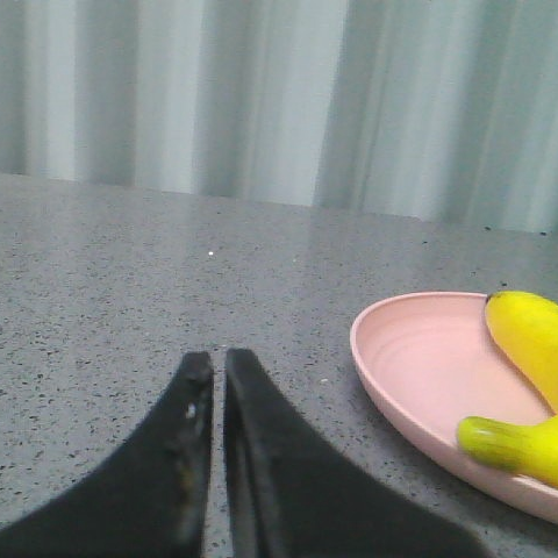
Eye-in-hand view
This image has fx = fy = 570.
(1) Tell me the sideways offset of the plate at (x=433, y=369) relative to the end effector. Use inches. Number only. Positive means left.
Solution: -4.9
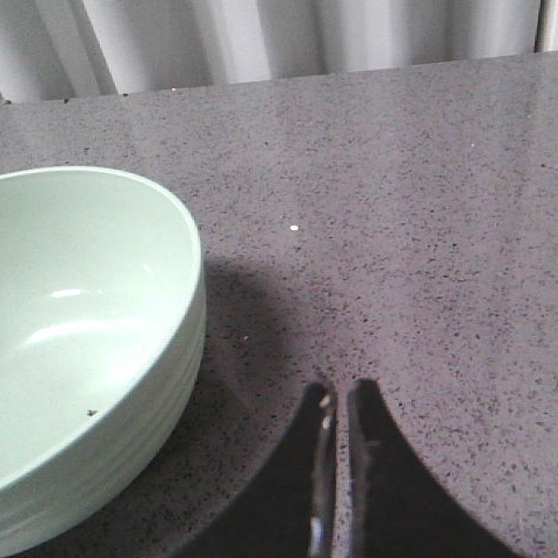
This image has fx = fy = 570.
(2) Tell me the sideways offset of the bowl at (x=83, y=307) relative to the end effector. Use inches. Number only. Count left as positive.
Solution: +5.6
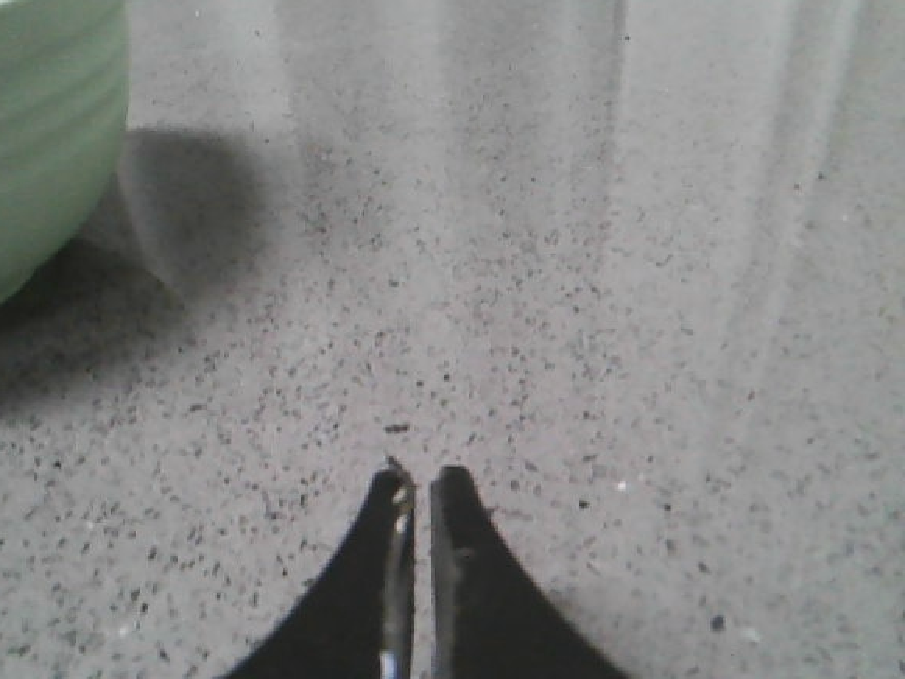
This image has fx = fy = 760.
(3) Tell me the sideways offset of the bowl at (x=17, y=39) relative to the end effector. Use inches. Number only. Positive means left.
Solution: +3.6
